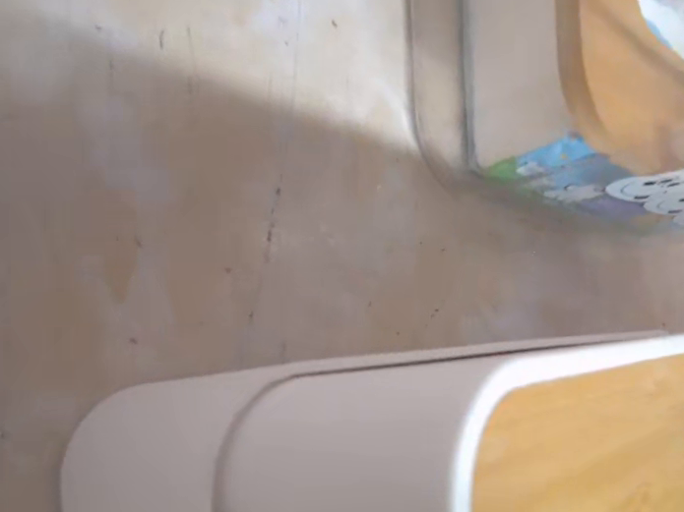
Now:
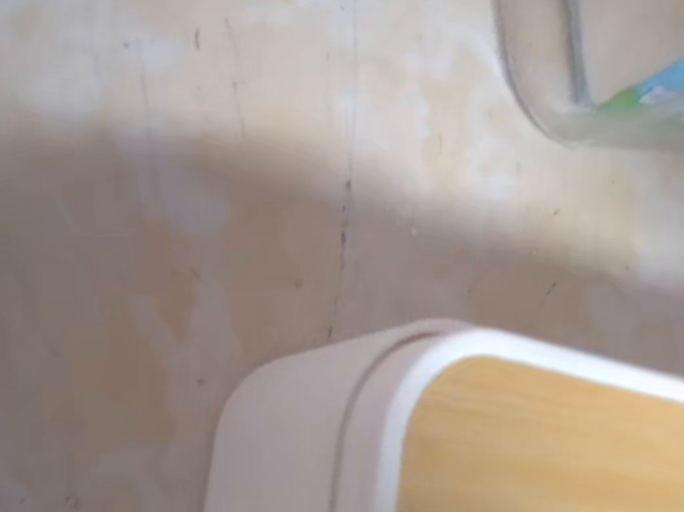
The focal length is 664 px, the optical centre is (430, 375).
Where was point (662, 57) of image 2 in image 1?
[539, 138]
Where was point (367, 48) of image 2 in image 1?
[304, 80]
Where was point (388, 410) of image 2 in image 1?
moved
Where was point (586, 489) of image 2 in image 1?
moved
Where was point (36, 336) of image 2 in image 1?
out of view
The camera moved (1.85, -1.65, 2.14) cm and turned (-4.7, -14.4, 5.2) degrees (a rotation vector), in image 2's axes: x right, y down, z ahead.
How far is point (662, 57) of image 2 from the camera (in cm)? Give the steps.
Match in image 1: (539, 138)
Lens distortion: small, but non-square pixels can throw off triangulation
Depth by eye ≈ 16.4 cm
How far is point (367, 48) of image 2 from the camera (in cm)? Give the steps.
Match in image 1: (304, 80)
Lens distortion: small, but non-square pixels can throw off triangulation
Depth by eye ≈ 16.0 cm
